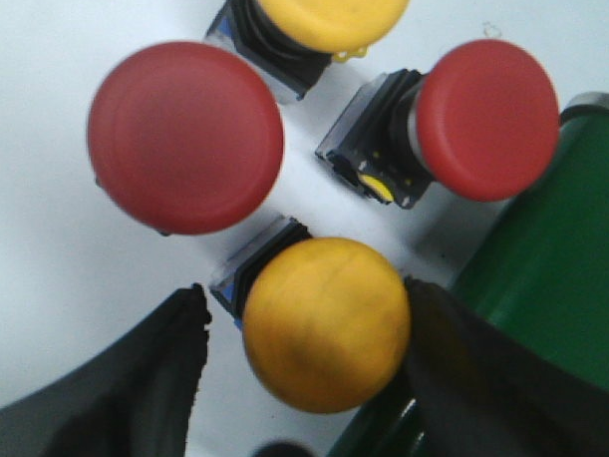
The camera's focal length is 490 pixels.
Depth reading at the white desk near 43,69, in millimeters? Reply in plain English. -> It's 153 mm away.
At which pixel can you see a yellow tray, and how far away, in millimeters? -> This photo doesn't show any yellow tray.
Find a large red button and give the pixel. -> 185,139
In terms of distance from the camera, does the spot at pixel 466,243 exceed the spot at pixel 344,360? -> Yes
